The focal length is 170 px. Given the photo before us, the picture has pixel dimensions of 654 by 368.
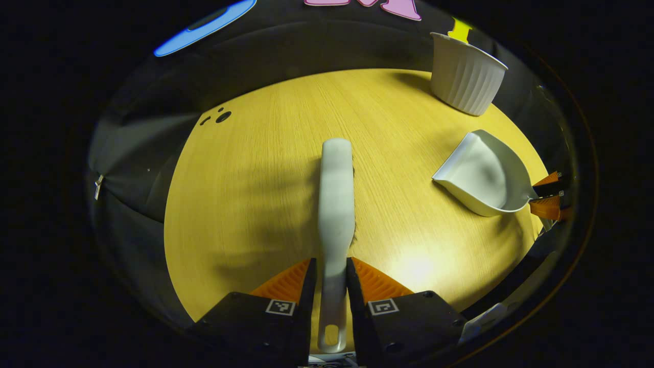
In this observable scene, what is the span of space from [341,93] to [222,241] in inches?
15.89

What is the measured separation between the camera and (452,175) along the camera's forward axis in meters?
0.204

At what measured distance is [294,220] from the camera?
0.200 meters

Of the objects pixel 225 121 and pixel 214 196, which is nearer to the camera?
pixel 214 196

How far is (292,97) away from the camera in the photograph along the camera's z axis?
0.328m

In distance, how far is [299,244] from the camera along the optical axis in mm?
185

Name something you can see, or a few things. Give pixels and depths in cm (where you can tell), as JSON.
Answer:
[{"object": "round wooden desktop", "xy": [265, 168], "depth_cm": 24.0}, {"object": "dustpan", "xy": [480, 176]}, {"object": "small broom", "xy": [335, 204], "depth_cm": 13.6}]

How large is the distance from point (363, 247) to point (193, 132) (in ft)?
1.761

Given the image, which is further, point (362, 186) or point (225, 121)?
point (225, 121)

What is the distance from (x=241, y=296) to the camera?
6.4cm

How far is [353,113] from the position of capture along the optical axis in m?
0.278

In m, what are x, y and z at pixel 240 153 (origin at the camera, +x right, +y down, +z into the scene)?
(-0.160, -0.073, 0.263)

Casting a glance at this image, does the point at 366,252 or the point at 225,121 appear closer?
the point at 366,252

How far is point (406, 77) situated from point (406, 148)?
36.4cm

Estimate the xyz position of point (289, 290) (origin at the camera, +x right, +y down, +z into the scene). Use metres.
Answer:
(-0.025, 0.076, 0.086)

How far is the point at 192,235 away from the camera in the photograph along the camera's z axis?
200 millimetres

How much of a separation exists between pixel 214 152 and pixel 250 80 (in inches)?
10.51

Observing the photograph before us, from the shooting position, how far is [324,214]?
0.443 feet
